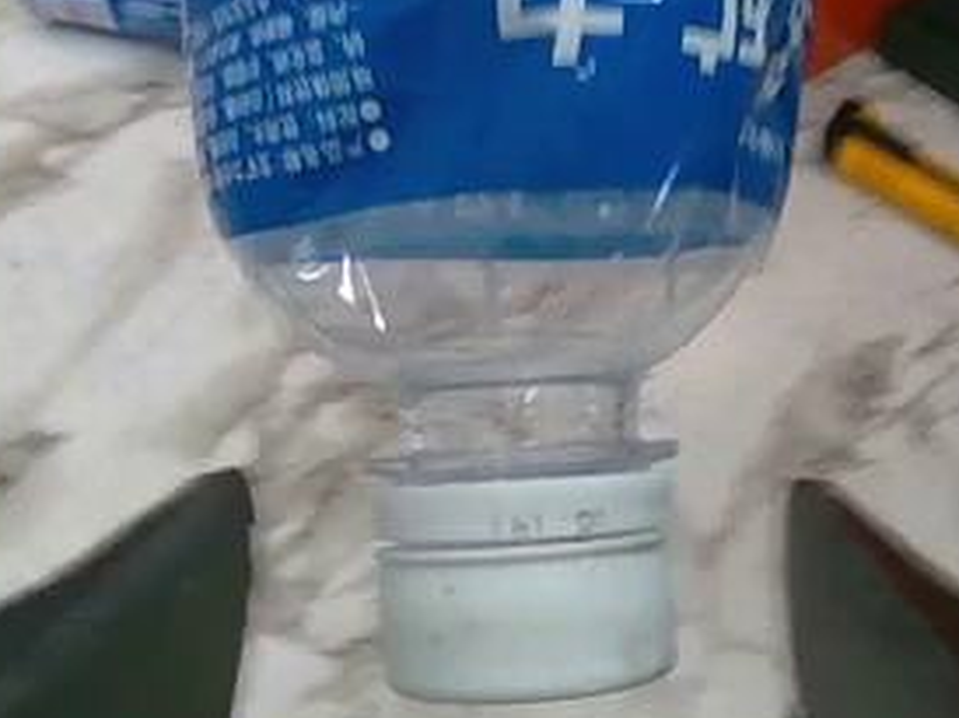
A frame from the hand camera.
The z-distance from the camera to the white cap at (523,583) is 12.3 cm.
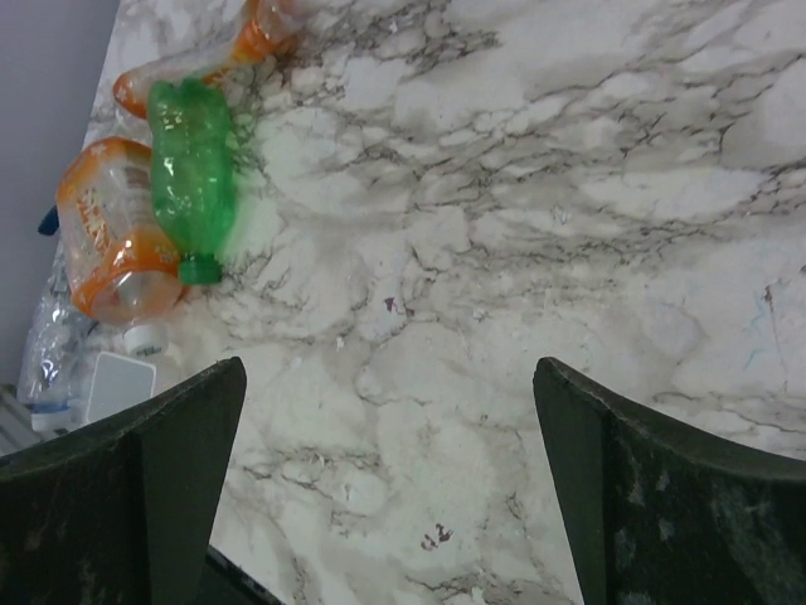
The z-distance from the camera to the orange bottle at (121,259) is 38.0 cm.
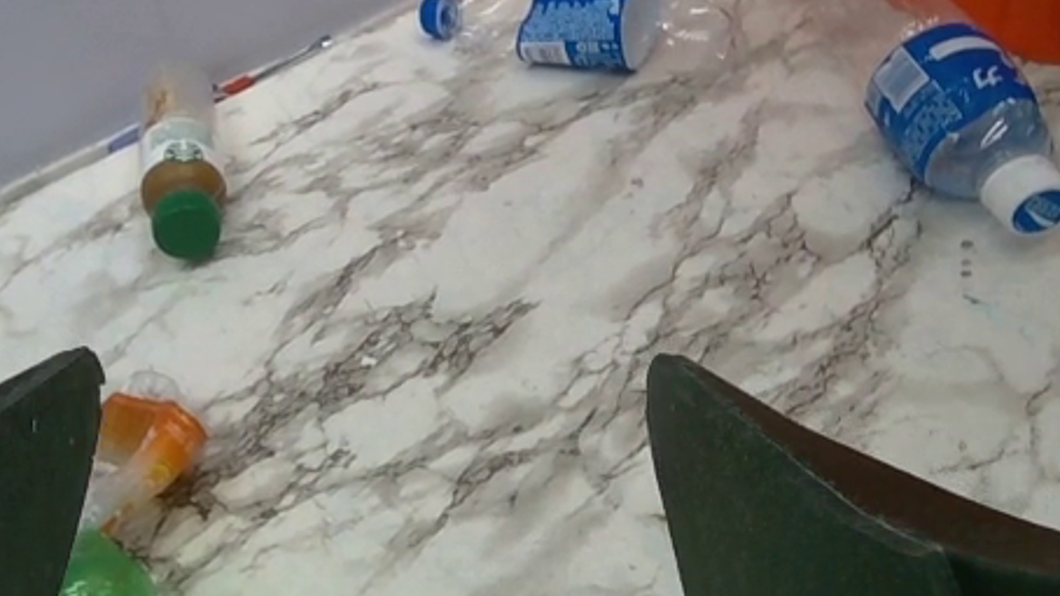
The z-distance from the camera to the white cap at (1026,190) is 39.7 cm.
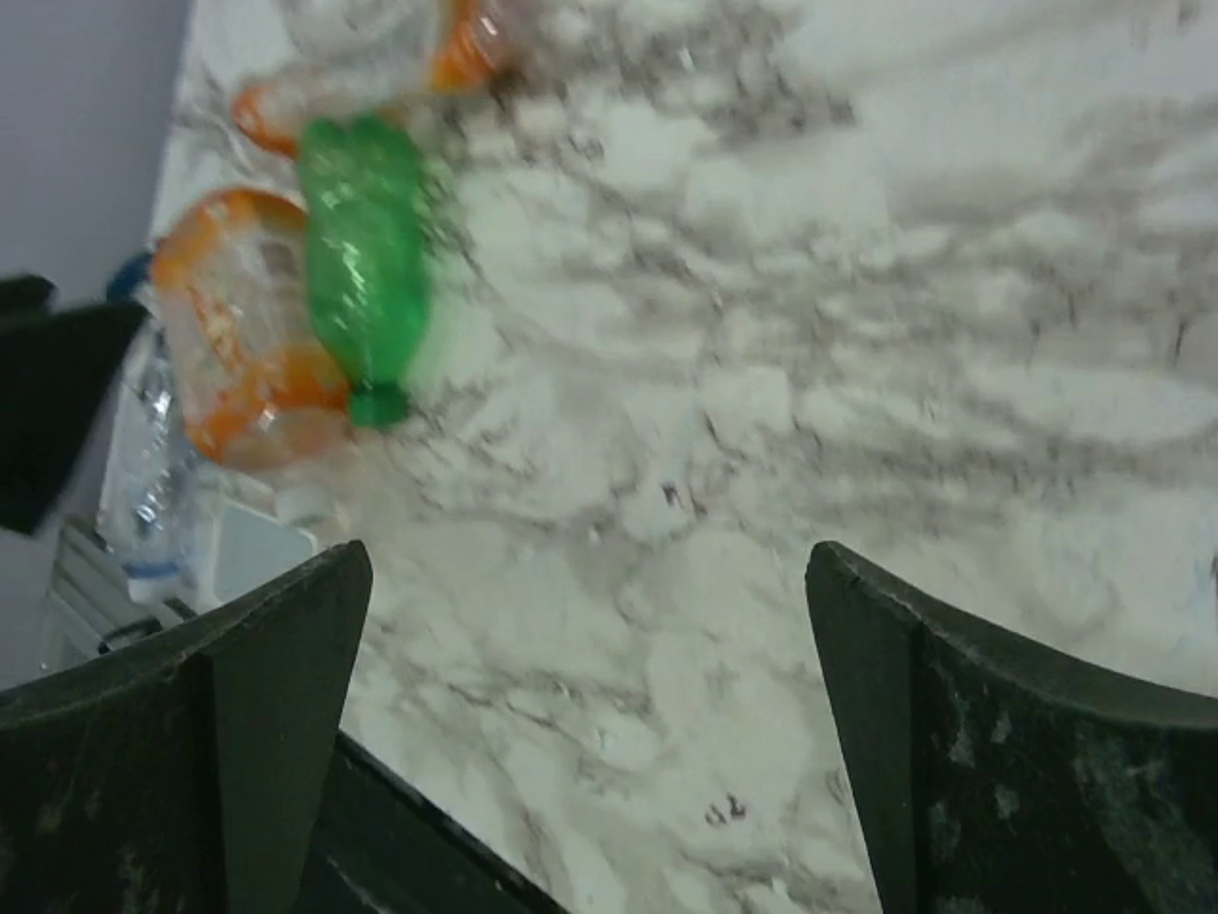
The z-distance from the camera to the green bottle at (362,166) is 37.8 cm.
